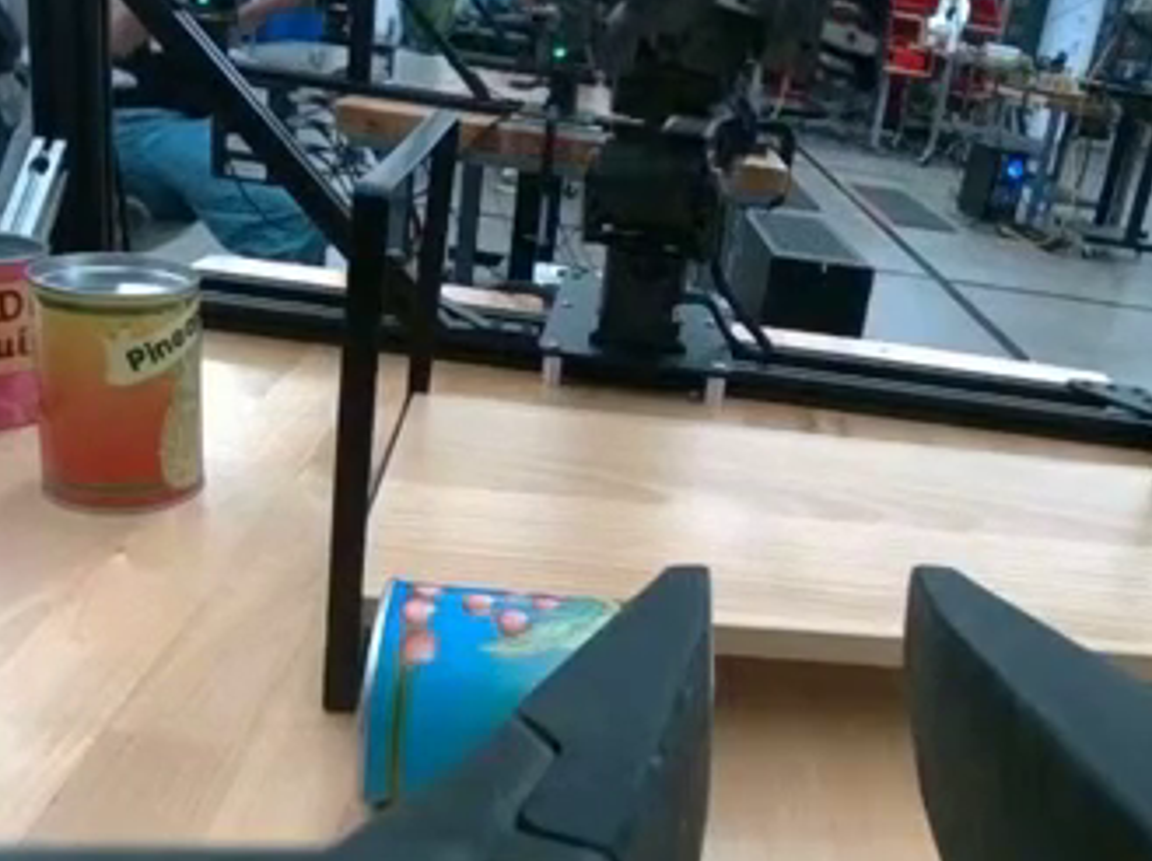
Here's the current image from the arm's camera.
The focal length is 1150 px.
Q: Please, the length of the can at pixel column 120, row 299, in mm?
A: I'd say 108 millimeters.
